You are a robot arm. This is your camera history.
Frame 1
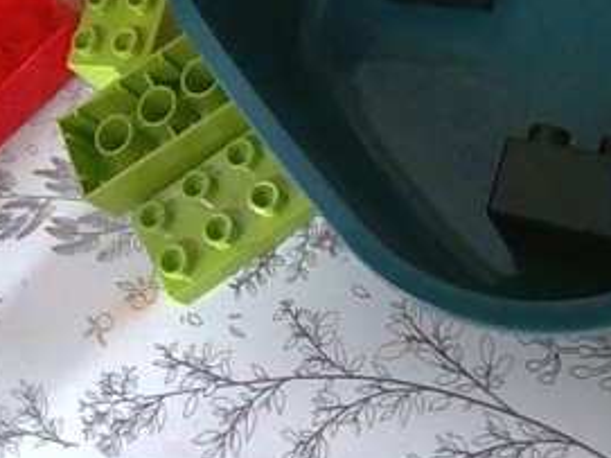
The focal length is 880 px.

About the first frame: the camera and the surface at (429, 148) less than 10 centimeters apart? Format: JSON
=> {"result": false}
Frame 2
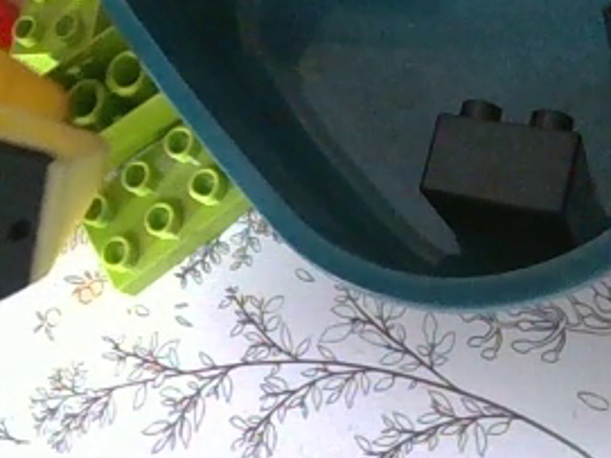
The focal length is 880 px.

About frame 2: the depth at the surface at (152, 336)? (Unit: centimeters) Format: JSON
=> {"result_cm": 25.2}
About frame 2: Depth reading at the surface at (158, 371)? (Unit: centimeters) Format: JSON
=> {"result_cm": 24.9}
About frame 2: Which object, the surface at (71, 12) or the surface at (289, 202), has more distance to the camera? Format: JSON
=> {"result": "surface at (71, 12)"}
